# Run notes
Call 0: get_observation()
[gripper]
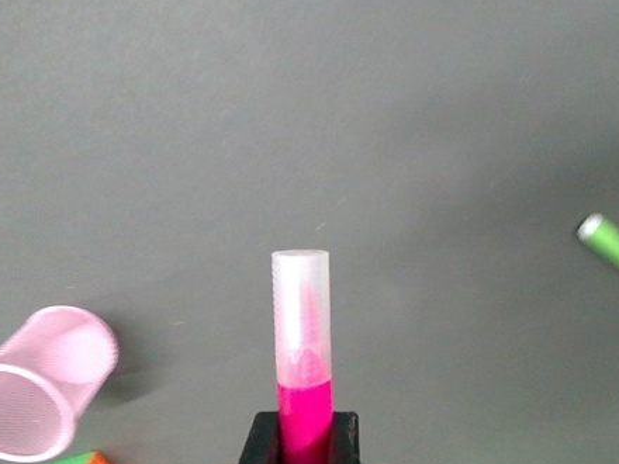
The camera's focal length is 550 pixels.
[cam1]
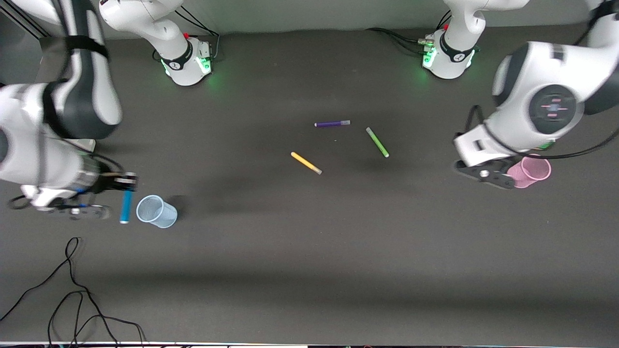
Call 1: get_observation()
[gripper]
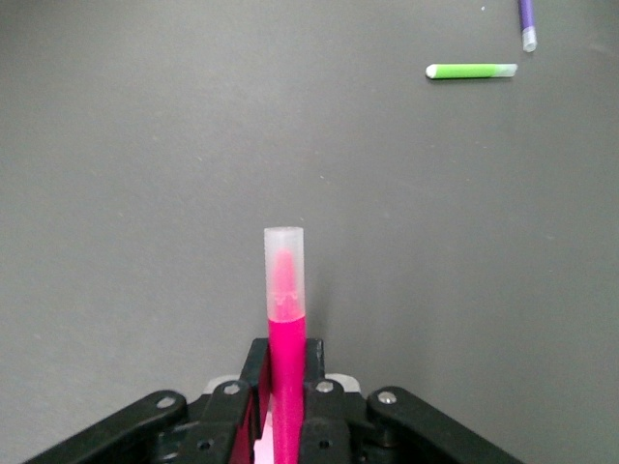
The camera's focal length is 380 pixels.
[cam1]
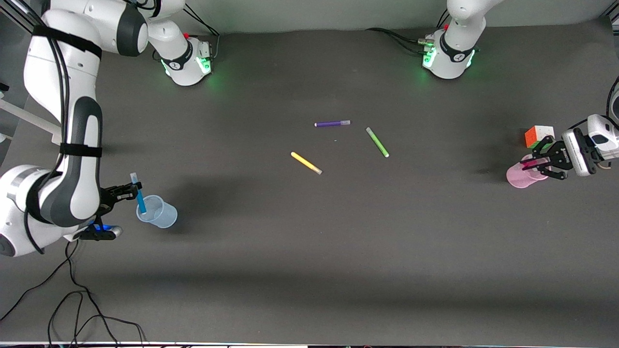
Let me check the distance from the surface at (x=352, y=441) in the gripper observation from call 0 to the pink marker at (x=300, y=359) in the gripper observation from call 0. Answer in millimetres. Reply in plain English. About 25 mm apart.
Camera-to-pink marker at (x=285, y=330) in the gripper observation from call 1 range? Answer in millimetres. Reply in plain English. I'd say 147 mm.
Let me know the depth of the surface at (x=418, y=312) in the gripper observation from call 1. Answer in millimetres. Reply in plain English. Its depth is about 328 mm.
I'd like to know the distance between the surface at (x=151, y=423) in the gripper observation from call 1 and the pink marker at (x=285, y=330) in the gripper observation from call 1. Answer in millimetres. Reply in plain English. Straight line: 58 mm.
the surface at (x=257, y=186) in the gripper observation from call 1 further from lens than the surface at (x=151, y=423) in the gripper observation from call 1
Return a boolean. true
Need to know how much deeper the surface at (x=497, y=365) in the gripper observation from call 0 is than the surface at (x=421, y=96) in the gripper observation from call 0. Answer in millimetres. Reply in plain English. Approximately 75 mm.
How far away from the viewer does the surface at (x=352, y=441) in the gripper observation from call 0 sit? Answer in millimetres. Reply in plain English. Depth: 139 mm.
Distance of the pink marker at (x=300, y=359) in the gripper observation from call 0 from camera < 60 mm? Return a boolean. false
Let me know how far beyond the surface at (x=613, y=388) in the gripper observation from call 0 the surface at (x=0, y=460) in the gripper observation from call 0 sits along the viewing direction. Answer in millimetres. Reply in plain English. Something like 82 mm.
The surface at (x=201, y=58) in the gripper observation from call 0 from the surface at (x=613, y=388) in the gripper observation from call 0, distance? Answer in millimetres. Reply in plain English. My estimate is 452 mm.
